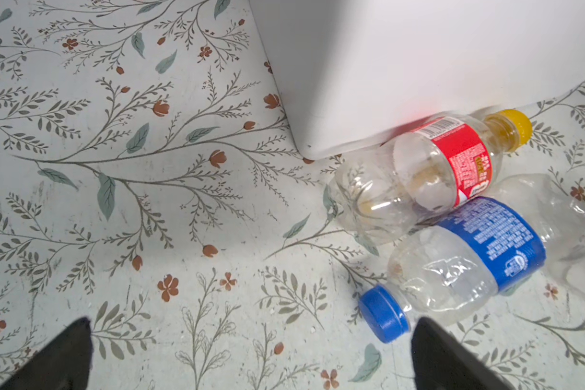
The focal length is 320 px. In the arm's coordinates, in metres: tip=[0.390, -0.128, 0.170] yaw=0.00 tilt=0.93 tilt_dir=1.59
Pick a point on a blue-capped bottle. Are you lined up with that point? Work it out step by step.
Blue-capped bottle: at (462, 264)
Where the gripper would land, going straight down: (252, 333)
Offset right in the picture ~ 0.131 m
Offset up in the picture ~ 0.036 m
Picture right, in the arm's axes = (cos(yaw), sin(yaw)) = (cos(0.00), sin(0.00)) = (1.000, 0.000)
Picture up, in the arm's axes = (-sin(yaw), cos(yaw)) = (0.000, 1.000)
Move = offset right * picture right + offset up * picture up = 0.131 * (1.000, 0.000) + 0.036 * (0.000, 1.000) = (0.131, 0.036) m
Target = tip + move = (0.390, -0.128) + (0.131, 0.036) = (0.521, -0.092) m
Length of the move = sqrt(0.131**2 + 0.036**2) = 0.136 m
Lined up (within 0.02 m)? 0.136 >= 0.02, so no
